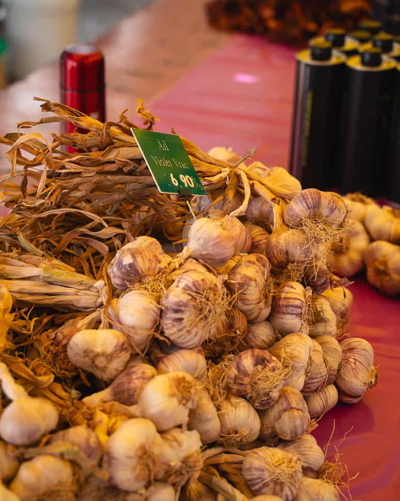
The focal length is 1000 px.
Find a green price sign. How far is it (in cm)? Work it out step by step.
Location: (168, 162)
Edges: (139, 129), (199, 194)
Apparent span = sqrt((199 - 139)^2 + (194 - 129)^2) = 88 px
True span ≈ 8.7 cm
Distance = focal length * true span / apparent span = 1000 * 8.7 / 88 = 98.9 cm
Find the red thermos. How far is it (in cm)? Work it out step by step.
Location: (83, 80)
Edges: (73, 130), (80, 43)
Apparent span = sqrt((80 - 73)^2 + (130 - 43)^2) = 87 px
True span ≈ 12.6 cm
Distance = focal length * true span / apparent span = 1000 * 12.6 / 87 = 144.8 cm
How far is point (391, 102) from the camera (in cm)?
147.1
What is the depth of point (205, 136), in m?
1.699
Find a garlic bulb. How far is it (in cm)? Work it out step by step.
Location: (193, 308)
Edges: (178, 345), (206, 272)
Apparent span = sqrt((206 - 178)^2 + (345 - 272)^2) = 78 px
True span ≈ 6.8 cm
Distance = focal length * true span / apparent span = 1000 * 6.8 / 78 = 87.2 cm
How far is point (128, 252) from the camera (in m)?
0.898
